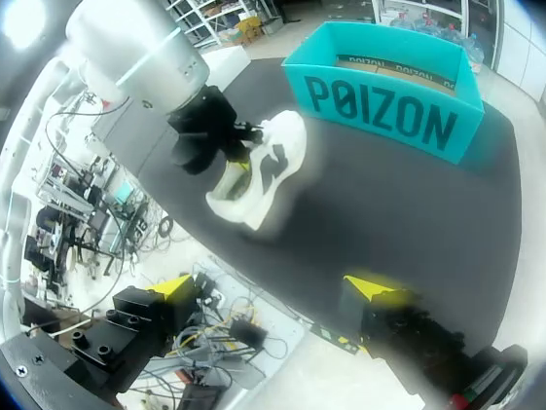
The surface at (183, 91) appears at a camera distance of 186 millimetres.
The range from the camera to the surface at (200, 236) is 467 millimetres.
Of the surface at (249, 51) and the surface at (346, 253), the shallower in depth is the surface at (346, 253).
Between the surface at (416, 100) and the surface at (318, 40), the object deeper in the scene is the surface at (318, 40).
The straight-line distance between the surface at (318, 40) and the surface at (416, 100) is 334 millimetres.
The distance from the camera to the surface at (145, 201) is 1838 millimetres.
